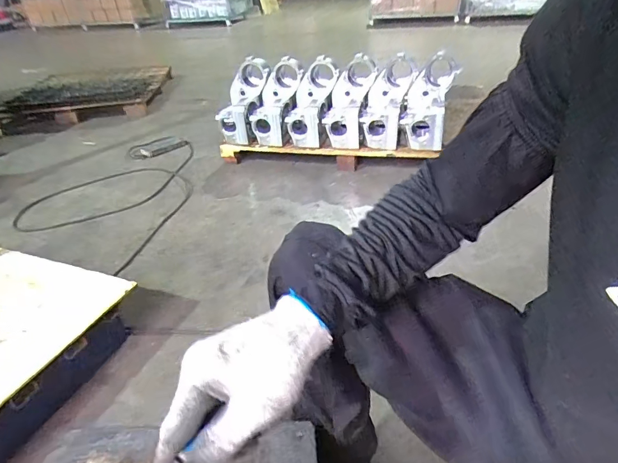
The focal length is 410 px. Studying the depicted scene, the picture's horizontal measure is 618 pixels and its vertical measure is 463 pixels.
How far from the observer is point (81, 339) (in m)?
0.925

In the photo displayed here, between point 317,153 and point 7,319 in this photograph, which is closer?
point 7,319

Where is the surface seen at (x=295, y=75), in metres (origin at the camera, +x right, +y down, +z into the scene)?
(-0.058, -0.683, 1.808)

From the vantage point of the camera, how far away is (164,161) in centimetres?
207.5

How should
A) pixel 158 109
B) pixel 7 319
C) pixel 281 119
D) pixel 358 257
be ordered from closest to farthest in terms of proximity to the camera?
pixel 358 257 → pixel 7 319 → pixel 281 119 → pixel 158 109

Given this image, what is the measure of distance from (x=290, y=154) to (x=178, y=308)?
3.066 feet

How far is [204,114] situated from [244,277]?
68.74 inches

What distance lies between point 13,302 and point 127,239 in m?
0.567

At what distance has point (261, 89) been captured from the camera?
1819 mm

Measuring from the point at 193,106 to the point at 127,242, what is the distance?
4.701ft

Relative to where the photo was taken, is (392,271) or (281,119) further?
(281,119)

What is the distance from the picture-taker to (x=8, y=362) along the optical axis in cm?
85.8

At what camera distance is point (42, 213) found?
5.542ft

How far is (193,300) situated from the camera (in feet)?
3.898

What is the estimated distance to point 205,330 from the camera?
3.720 ft

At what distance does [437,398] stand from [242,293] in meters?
0.828

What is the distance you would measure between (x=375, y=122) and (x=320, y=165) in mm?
303

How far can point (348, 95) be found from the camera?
5.645ft

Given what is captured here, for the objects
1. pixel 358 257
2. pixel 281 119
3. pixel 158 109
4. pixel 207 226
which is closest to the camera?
pixel 358 257

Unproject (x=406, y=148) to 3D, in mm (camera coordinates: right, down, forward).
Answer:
(395, -336, 1671)

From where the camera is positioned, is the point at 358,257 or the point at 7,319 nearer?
the point at 358,257

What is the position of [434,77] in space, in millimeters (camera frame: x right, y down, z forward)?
(507, -620, 1665)

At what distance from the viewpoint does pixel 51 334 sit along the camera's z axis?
92.3cm
